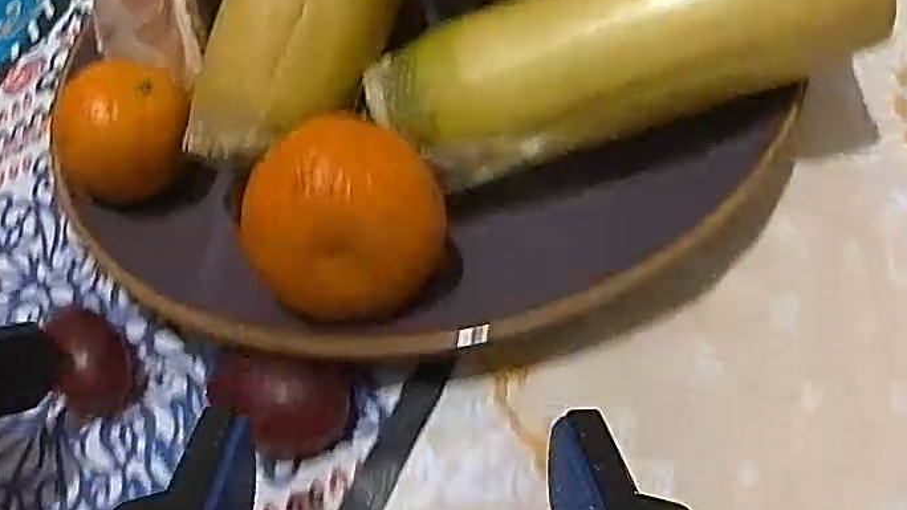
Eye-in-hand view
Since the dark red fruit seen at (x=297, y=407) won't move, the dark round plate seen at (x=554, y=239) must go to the left in the image to meet it.
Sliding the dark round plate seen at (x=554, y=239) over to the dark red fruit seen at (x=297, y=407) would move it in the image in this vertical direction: down.
